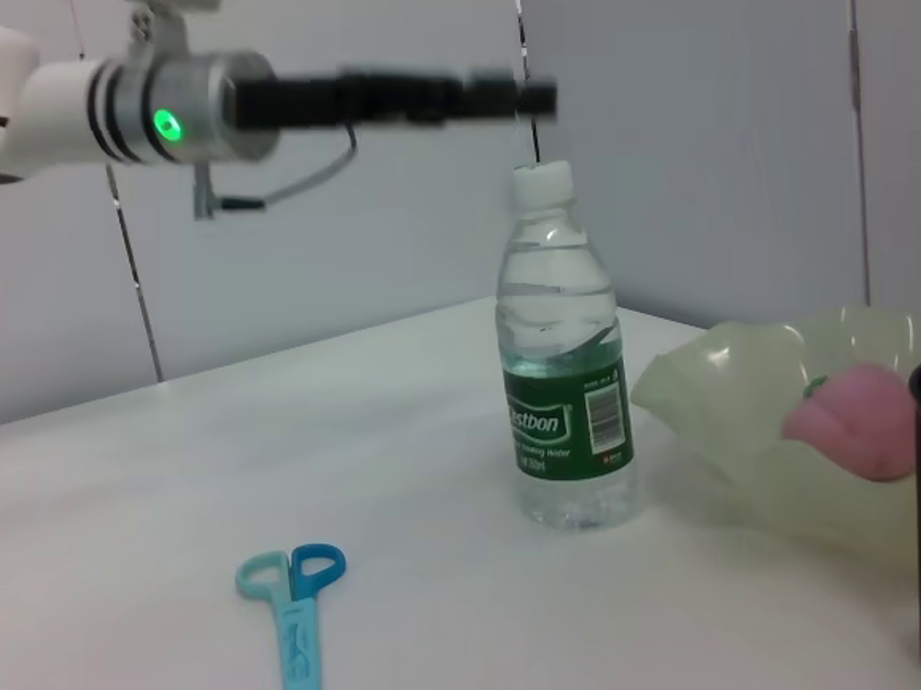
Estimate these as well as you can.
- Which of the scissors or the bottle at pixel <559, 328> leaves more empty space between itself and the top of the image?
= the scissors
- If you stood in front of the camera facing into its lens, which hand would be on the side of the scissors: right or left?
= right
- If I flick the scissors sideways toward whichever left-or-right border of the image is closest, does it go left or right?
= left
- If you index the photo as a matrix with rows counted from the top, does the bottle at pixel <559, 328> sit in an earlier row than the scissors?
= yes
